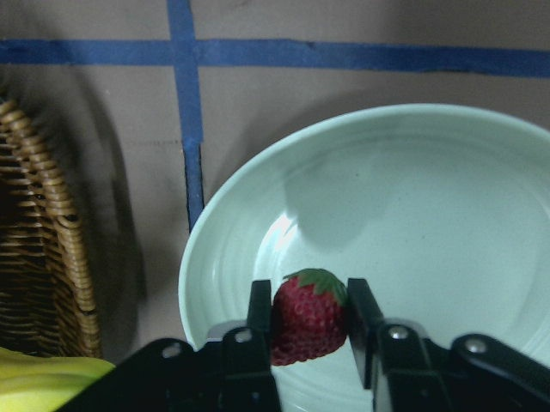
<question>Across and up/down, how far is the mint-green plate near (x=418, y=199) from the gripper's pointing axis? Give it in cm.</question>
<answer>The sideways and vertical offset from the gripper's axis to the mint-green plate near (x=418, y=199) is 4.7 centimetres right and 3.7 centimetres up.</answer>
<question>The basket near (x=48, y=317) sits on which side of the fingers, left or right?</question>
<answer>Relative to my fingers, the basket near (x=48, y=317) is on my left.</answer>
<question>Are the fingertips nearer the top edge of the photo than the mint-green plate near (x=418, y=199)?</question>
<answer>No.</answer>
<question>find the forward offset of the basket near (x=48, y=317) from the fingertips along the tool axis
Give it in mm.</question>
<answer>For the fingertips to be even with the basket near (x=48, y=317), the arm must advance 54 millimetres.</answer>
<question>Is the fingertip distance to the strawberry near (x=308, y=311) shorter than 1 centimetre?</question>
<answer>no</answer>
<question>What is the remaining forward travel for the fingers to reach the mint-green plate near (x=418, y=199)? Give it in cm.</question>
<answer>The forward offset of the mint-green plate near (x=418, y=199) from the gripper's fingertips along the tool axis is 2.2 centimetres.</answer>
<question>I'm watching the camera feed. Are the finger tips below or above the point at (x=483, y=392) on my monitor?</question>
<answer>In the image, the finger tips are above the point at (x=483, y=392).</answer>
